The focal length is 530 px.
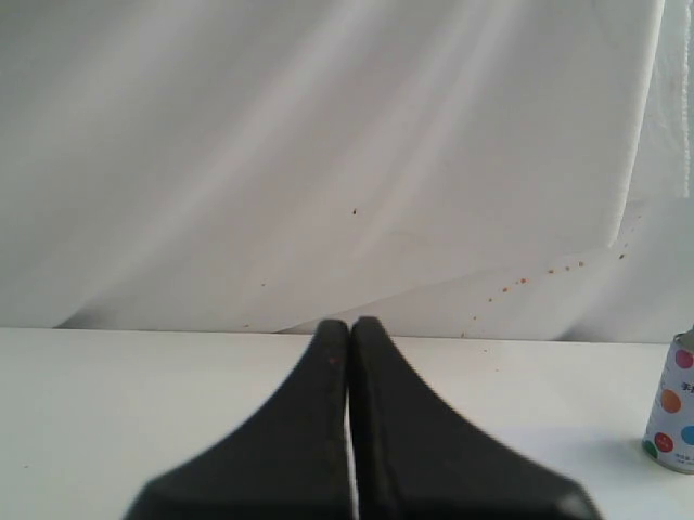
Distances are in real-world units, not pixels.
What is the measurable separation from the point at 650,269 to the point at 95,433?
78.9 cm

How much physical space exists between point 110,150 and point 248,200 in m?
0.18

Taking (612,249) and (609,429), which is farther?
(612,249)

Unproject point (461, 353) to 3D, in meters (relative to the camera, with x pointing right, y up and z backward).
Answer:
(0.169, -0.171, -0.779)

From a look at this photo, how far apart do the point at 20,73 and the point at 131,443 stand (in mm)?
427

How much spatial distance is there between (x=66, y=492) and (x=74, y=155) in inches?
14.99

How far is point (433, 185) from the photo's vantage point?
2.351ft

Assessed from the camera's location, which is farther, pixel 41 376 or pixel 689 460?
pixel 41 376

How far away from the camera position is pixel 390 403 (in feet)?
0.26

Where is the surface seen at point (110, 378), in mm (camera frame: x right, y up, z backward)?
(-278, -169, -637)

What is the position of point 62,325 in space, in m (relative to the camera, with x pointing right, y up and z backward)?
(-0.392, -0.124, -0.748)

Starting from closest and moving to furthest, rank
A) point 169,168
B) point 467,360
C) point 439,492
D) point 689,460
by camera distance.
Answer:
point 439,492, point 689,460, point 169,168, point 467,360

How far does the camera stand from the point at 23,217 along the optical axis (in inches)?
26.72

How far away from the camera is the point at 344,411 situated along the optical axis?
81 mm

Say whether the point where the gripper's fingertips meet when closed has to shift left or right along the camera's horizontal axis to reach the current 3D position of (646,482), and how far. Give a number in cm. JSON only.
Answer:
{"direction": "right", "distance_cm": 30.2}

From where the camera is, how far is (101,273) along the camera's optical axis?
723mm

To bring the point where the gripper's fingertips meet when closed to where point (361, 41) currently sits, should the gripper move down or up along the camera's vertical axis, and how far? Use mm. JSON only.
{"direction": "up", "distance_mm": 261}

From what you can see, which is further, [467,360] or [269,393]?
[467,360]

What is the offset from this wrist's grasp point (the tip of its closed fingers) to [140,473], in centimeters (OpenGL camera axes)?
(-19.0, -18.7, -37.7)

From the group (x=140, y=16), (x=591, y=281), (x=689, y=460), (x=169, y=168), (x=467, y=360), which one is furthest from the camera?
(x=591, y=281)

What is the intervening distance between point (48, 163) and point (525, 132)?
0.60 m

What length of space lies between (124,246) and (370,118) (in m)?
0.36

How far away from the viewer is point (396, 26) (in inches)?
24.77

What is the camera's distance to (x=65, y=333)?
729 millimetres

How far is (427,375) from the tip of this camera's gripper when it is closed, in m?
0.62

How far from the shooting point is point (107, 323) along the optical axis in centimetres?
75.6

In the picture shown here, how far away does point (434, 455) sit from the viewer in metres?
0.07
